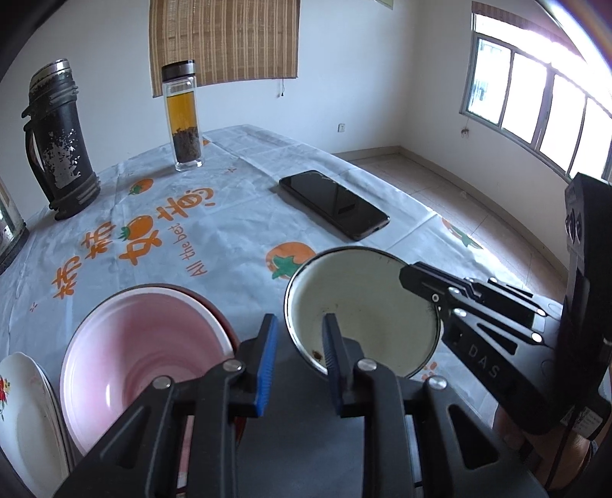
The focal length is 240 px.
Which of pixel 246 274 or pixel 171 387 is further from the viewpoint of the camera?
pixel 246 274

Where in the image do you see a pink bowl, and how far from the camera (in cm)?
(134, 352), 12.3 cm

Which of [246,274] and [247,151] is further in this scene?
[247,151]

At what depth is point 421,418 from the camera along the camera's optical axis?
59 mm

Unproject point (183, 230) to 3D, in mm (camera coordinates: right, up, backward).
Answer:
(-140, 38, -258)

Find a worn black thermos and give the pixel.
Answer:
[57, 141]

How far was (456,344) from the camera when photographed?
8.7 centimetres

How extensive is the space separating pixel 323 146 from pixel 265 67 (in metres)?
1.02

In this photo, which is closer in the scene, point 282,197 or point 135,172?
point 282,197

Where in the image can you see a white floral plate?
(19, 402)

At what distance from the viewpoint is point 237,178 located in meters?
0.36

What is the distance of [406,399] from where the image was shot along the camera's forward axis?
63 mm

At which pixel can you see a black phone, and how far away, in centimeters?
[332, 203], 30.1 centimeters

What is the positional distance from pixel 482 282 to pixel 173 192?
16.13 inches

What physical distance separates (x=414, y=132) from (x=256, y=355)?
11.354 feet

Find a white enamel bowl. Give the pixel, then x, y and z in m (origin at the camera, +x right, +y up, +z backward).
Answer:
[363, 306], at (0.049, -0.034, -0.170)

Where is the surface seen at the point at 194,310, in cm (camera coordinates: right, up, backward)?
(-5.7, -2.6, -11.6)

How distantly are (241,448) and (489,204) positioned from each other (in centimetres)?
324.0

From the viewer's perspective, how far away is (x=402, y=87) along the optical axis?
2141 mm

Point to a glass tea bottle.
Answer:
[183, 115]

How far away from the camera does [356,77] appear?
1798 millimetres

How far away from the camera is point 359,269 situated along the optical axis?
17.1 centimetres

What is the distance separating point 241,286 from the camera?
20.9cm
